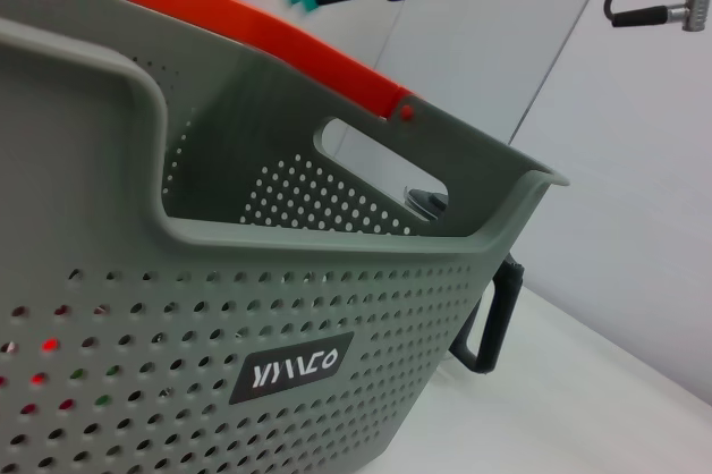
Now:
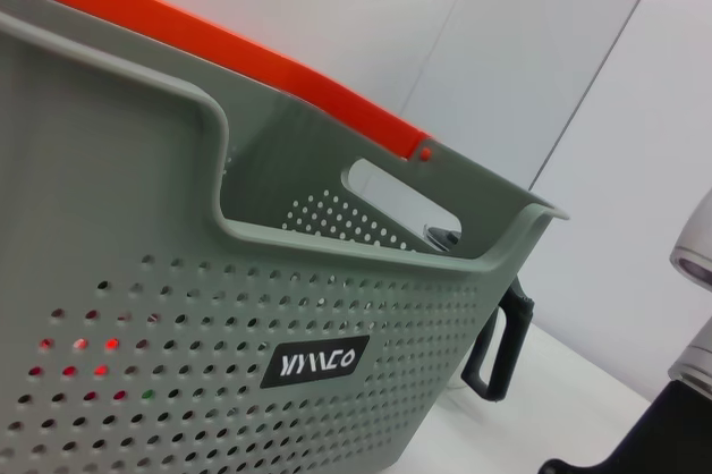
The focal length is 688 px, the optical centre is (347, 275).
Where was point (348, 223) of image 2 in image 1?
[323, 191]
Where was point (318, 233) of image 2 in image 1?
[290, 203]
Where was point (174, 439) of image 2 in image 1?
[128, 472]
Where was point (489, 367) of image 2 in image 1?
[477, 337]
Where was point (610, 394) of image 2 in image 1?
[597, 352]
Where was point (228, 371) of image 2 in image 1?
[189, 391]
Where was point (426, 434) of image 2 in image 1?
[414, 414]
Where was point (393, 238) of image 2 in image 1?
[374, 207]
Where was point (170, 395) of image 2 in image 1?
[119, 426]
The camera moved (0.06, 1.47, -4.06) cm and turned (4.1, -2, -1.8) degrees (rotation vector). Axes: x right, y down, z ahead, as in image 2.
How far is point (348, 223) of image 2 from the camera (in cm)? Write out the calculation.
Match in image 1: (323, 191)
Lens distortion: small
With the camera's turn undone = (323, 191) rotated by (-4.1, 2, 1.8) degrees = (349, 240)
Disparity in y = 240 - 223 = 17 px
Pixels from centre = 240 - 275 = -35 px
Depth = (focal length × move down - pixels from centre × move ahead) / disparity = (688 × 1.47 - (-35) × (-4.06)) / 17 = (1011.36 - 142.1) / 17 = 869.26 / 17 = 51.1 cm
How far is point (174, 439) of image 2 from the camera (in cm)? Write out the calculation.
Match in image 1: (128, 472)
Lens distortion: small
With the camera's turn undone = (128, 472) rotated by (-4.1, 2, 1.8) degrees = (143, 517)
Disparity in y = 517 - 439 = 78 px
Pixels from centre = 517 - 275 = 242 px
Depth = (focal length × move down - pixels from centre × move ahead) / disparity = (688 × 1.47 - 242 × (-4.06)) / 78 = (1011.36 - (-982.52)) / 78 = 1993.88 / 78 = 25.6 cm
